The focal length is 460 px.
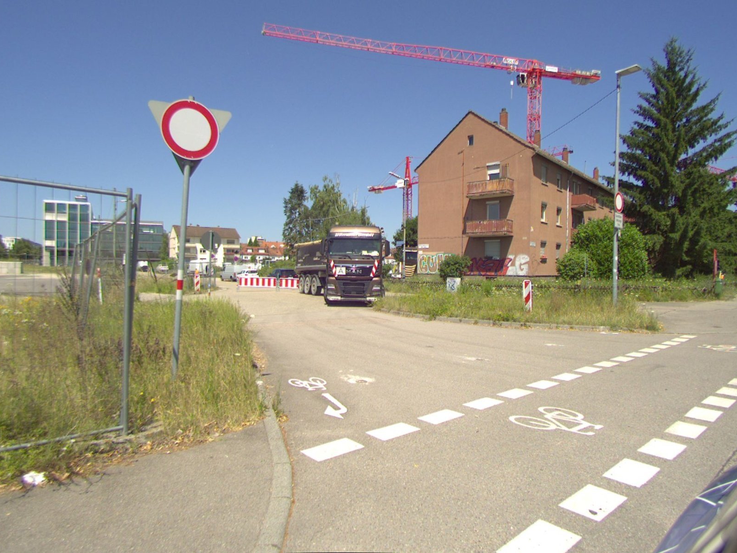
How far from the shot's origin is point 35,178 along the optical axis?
3.06m

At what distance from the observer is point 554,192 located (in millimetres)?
35840

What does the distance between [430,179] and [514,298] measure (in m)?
23.6

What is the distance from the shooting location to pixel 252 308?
17.8 metres

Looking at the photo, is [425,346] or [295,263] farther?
[295,263]

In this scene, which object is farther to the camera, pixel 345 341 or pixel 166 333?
pixel 345 341

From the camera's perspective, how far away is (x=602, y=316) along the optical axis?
12551mm

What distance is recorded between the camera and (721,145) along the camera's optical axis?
109 feet

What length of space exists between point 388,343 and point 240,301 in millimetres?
13087

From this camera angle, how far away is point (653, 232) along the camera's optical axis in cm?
3412

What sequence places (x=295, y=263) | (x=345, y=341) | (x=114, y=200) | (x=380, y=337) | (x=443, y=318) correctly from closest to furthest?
(x=345, y=341) → (x=380, y=337) → (x=443, y=318) → (x=295, y=263) → (x=114, y=200)

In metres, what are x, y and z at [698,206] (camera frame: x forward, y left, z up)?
(34.70, -24.04, 4.90)

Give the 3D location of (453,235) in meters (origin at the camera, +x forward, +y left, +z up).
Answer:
(35.94, -6.57, 3.08)

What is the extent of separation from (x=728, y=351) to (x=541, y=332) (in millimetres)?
3614

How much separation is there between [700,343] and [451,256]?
2065cm

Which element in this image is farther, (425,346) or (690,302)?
(690,302)

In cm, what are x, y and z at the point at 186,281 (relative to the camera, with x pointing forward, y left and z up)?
(2894, 1179, -30)

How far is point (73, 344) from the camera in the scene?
530 centimetres

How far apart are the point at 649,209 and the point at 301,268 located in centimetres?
2500

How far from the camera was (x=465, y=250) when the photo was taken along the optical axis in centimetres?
3534

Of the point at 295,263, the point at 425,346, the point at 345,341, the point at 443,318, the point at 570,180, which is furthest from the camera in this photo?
the point at 570,180

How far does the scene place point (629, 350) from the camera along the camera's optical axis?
911cm

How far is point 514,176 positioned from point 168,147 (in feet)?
103
